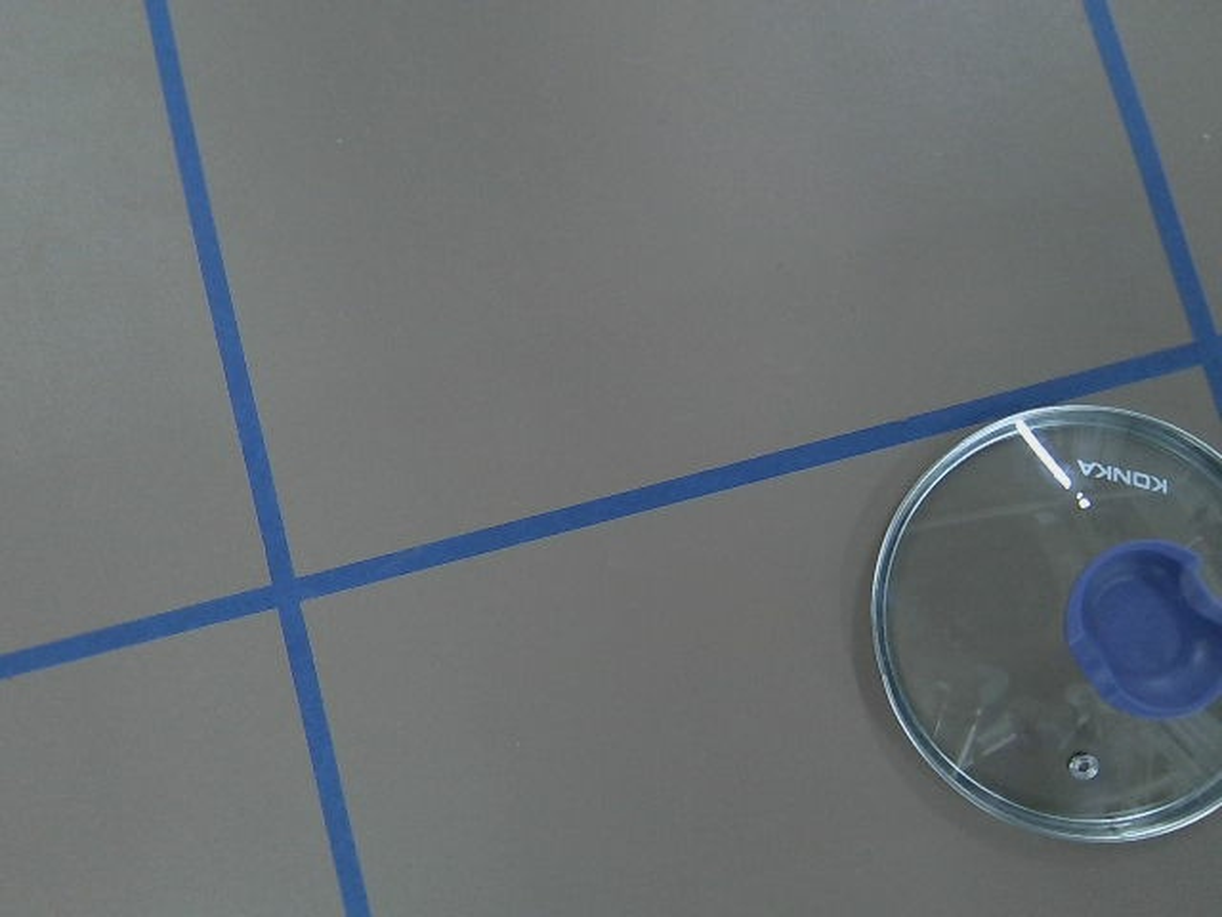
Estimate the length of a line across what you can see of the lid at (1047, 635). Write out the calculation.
True span: about 17.1 cm
Edge pixels: (1047, 409), (1047, 831)
Span in the image = 831 - 409 = 422 px
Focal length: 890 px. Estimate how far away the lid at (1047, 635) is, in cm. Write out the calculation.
Distance = focal length * true span / span in the image = 890 * 17.1 / 422 = 36.1 cm
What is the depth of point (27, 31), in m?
0.401
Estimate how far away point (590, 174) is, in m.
0.387
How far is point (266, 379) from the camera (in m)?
0.384
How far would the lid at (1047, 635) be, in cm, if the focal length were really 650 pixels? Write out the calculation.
Distance = focal length * true span / span in the image = 650 * 17.1 / 422 = 26.3 cm
